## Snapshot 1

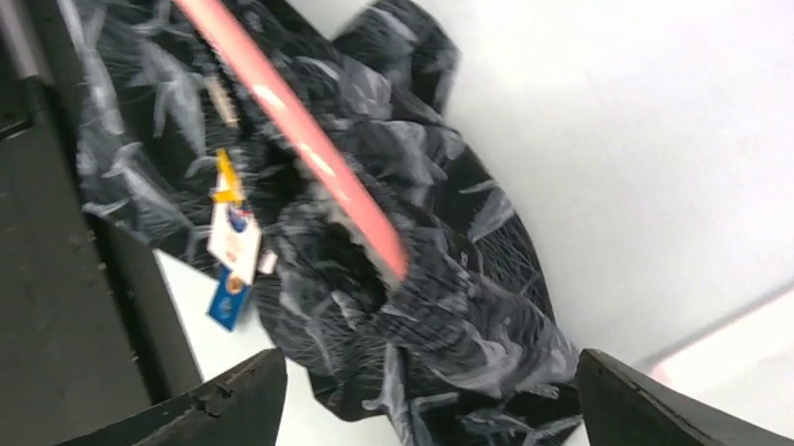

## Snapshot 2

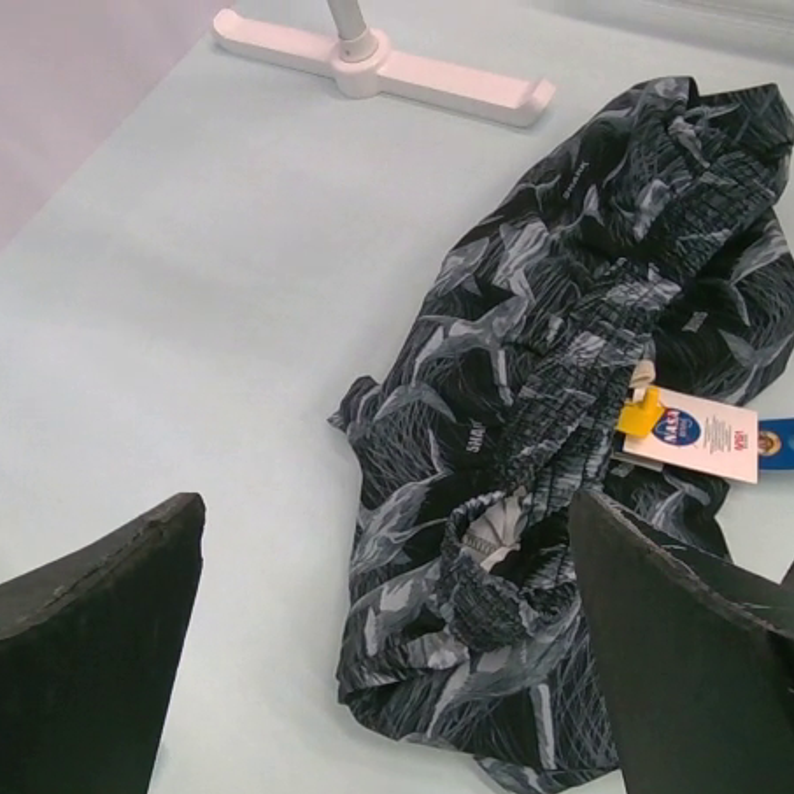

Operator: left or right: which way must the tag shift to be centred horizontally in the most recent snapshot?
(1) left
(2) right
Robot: 1
